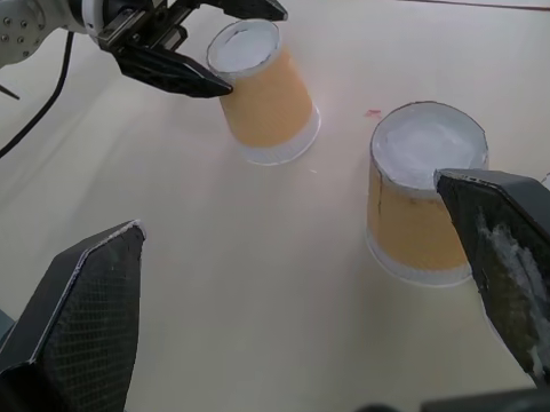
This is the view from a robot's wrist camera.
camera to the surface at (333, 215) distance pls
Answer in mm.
305 mm.
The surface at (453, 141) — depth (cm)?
20.8 cm.
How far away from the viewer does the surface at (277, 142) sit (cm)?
32.3 cm.
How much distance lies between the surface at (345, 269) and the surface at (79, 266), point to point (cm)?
22.2 cm.
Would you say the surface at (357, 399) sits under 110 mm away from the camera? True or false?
False.
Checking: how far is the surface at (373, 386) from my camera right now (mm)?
241 mm.
